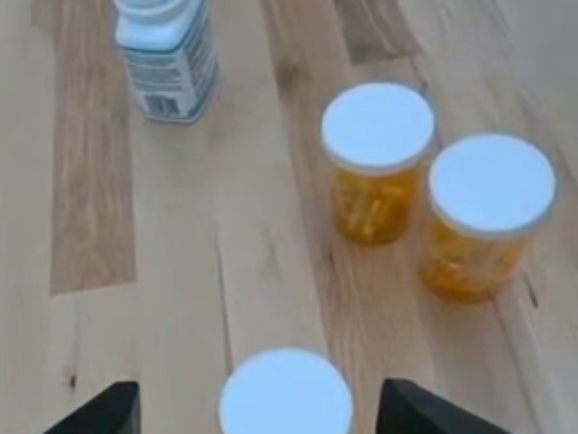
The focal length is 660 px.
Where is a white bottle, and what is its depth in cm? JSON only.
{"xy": [161, 31], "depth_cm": 32.7}
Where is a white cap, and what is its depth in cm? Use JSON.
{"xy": [286, 398], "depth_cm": 22.6}
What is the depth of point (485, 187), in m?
0.250
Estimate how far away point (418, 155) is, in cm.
26.5
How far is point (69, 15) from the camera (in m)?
0.444
